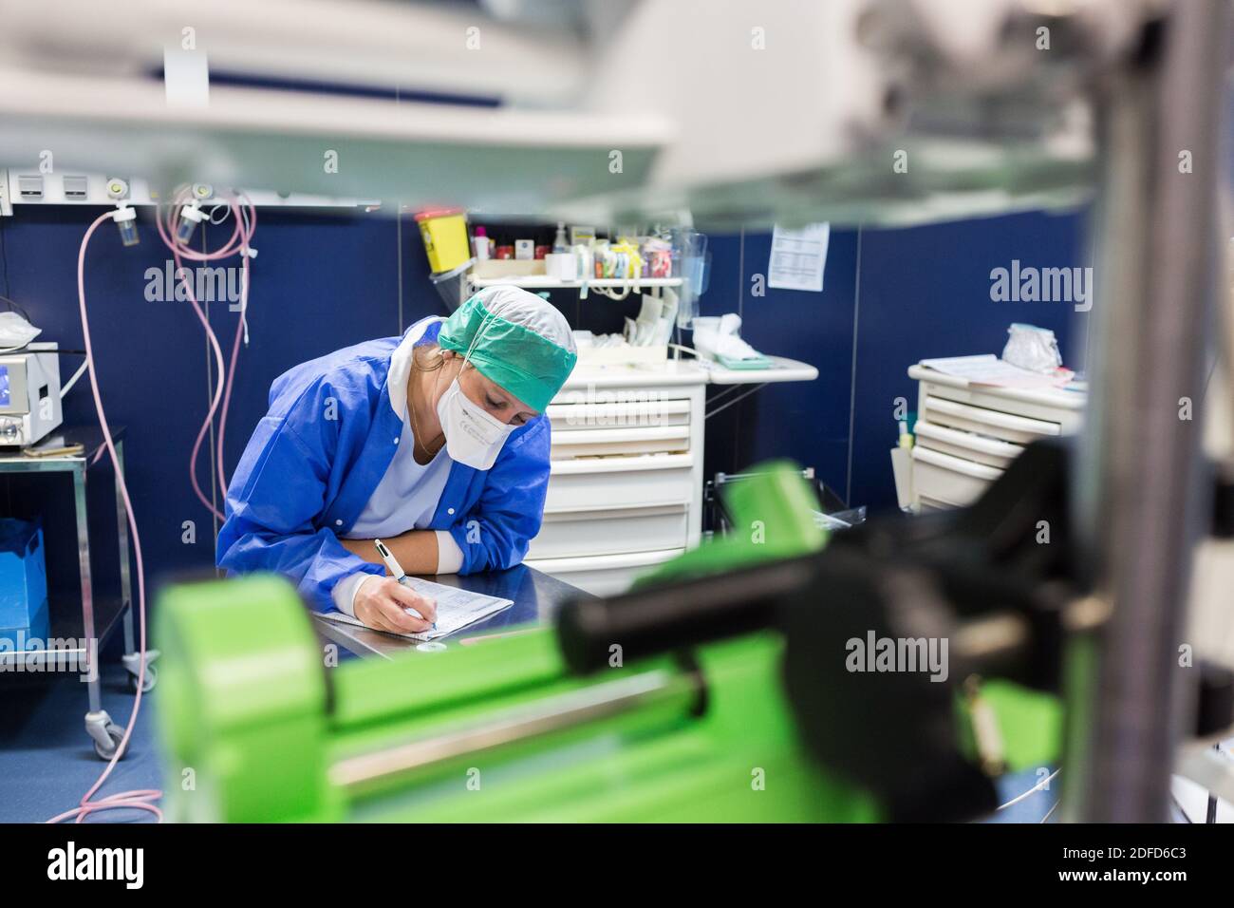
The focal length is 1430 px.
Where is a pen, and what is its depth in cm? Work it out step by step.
Position in the image: (396, 572)
Opposite edges: (377, 539), (433, 629)
Apparent size = √((433 − 377)² + (629 − 539)²) = 106 px
Physical size ≈ 16.5 cm
Distance from the camera = focal length × physical size / apparent size = 1430 × 16.5 / 106 = 222.6 cm
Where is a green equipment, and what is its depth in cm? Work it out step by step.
Position in the image: (613, 702)
Opposite edges: (163, 720), (1052, 677)
Apparent size = √((1052 − 163)² + (720 − 677)²) = 890 px
Physical size ≈ 64.9 cm
Distance from the camera = focal length × physical size / apparent size = 1430 × 64.9 / 890 = 104.3 cm
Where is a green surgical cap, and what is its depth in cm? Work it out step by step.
Position in the image: (514, 342)
Opposite edges: (459, 307), (568, 377)
Apparent size = √((568 − 459)² + (377 − 307)²) = 130 px
Physical size ≈ 20.0 cm
Distance from the camera = focal length × physical size / apparent size = 1430 × 20.0 / 130 = 220.0 cm
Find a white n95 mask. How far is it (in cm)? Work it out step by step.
Position in the image: (470, 428)
Opposite edges: (445, 389), (493, 463)
Apparent size = √((493 − 445)² + (463 − 389)²) = 88 px
Physical size ≈ 13.7 cm
Distance from the camera = focal length × physical size / apparent size = 1430 × 13.7 / 88 = 222.6 cm
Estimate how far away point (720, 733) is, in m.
1.077
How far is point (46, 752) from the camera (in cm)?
291.3
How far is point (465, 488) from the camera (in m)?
2.349
